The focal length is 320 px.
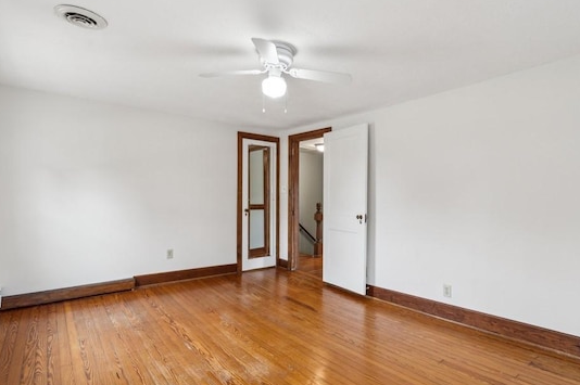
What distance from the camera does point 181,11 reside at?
1.93 metres

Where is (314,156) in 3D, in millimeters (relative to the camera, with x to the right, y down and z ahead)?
(593, -847, 7545)

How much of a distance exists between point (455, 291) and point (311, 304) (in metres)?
1.52

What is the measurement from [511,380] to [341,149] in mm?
2938

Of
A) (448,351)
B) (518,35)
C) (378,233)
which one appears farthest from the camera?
(378,233)

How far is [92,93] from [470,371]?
14.5 ft

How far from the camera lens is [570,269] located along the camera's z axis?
2.36 m

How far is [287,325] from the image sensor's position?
9.80 feet

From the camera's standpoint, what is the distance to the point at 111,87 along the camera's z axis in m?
3.38

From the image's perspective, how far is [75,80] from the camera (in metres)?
3.21

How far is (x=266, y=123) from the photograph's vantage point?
15.7 ft

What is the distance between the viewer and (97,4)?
1897 mm

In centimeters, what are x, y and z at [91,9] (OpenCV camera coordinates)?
(-115, -107, 194)

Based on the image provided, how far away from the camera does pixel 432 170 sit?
3298 millimetres

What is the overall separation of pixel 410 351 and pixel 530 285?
3.86ft

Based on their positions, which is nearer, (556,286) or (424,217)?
(556,286)

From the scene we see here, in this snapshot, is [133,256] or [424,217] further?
[133,256]

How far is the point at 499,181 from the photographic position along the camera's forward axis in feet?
9.13

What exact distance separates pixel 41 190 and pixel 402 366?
4.01 m

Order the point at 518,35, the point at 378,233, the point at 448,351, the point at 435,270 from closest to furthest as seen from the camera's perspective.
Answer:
the point at 518,35
the point at 448,351
the point at 435,270
the point at 378,233

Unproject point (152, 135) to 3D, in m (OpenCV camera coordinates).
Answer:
(-1.81, -0.76, 4.33)

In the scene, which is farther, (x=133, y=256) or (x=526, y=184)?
(x=133, y=256)

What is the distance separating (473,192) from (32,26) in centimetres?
368
